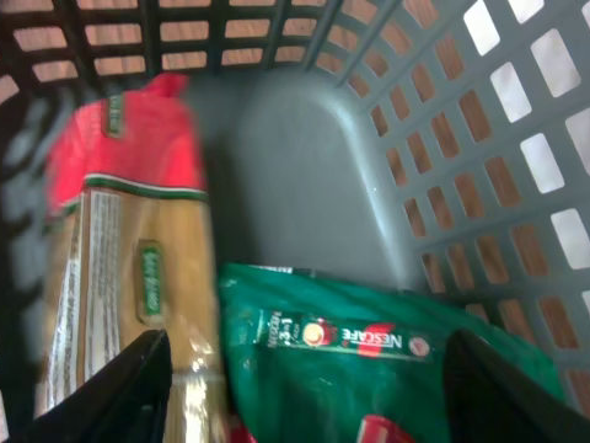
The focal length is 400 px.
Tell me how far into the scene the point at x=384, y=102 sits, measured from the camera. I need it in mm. It's about 256mm away.
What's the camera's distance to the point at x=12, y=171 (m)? 0.221m, roughly.
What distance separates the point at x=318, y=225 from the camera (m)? Estimated at 0.266m.
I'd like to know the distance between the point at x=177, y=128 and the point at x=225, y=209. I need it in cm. Around 7.0cm.
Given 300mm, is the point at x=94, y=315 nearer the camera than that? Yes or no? yes
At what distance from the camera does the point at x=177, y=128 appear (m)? Its depth is about 0.195m.
